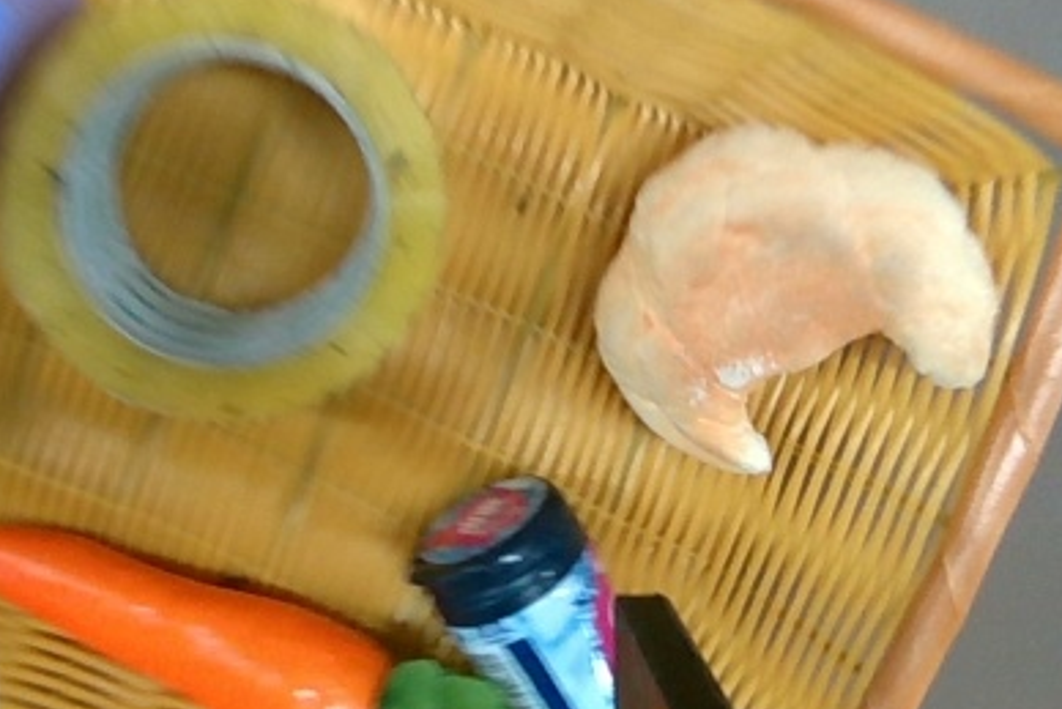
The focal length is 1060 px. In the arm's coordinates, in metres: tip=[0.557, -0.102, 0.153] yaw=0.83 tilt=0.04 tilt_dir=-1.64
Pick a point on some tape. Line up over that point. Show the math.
Tape: at (223, 234)
Spot straight below the gripper: (350, 357)
Offset right in the image ≈ -0.037 m
Offset up in the image ≈ 0.037 m
Image right, in the arm's axes = (cos(yaw), sin(yaw)) = (cos(0.83), sin(0.83)) = (0.675, 0.738)
Image up, in the arm's axes = (-sin(yaw), cos(yaw)) = (-0.738, 0.675)
Move = offset right · image right + offset up · image up = -0.037 · (0.675, 0.738) + 0.037 · (-0.738, 0.675) = (-0.052, -0.002) m
New position = tip + move = (0.557, -0.102) + (-0.052, -0.002) = (0.505, -0.104) m
Length of the move = √((-0.052)² + (-0.002)²) = 0.052 m
Lined up already (within 0.02 m)? 0.052 ≥ 0.02, so no
